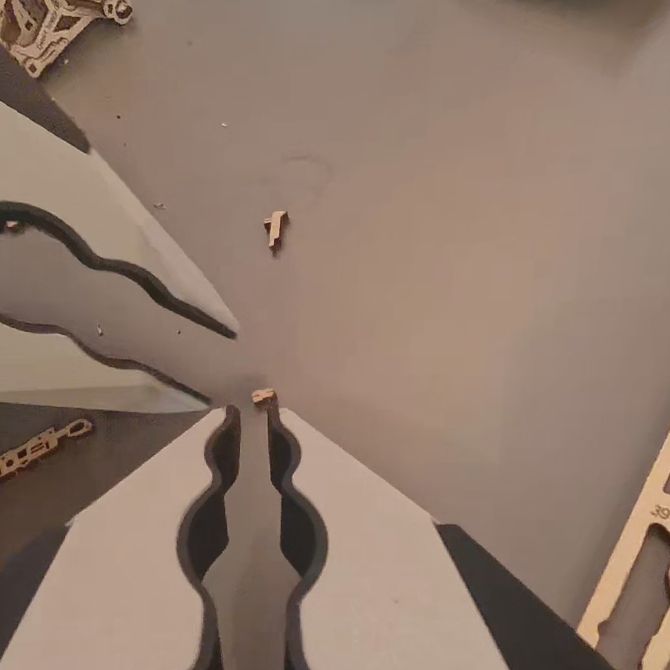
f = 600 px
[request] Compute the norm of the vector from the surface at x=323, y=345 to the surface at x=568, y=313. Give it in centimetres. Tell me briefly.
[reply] Taking depth into account, the surface at x=323, y=345 and the surface at x=568, y=313 are 7.3 centimetres apart.
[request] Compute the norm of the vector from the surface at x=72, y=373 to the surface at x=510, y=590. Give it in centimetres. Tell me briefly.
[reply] Taking depth into account, the surface at x=72, y=373 and the surface at x=510, y=590 are 12.6 centimetres apart.
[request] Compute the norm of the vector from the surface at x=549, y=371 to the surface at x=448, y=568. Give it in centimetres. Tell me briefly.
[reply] Taking depth into account, the surface at x=549, y=371 and the surface at x=448, y=568 are 10.7 centimetres apart.
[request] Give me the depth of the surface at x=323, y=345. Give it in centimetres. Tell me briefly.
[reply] The camera sees the surface at x=323, y=345 at a depth of 20.2 centimetres.
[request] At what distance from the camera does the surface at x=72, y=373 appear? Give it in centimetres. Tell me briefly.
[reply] The distance from the camera to the surface at x=72, y=373 is 15.7 centimetres.
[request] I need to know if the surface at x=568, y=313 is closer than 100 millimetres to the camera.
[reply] no
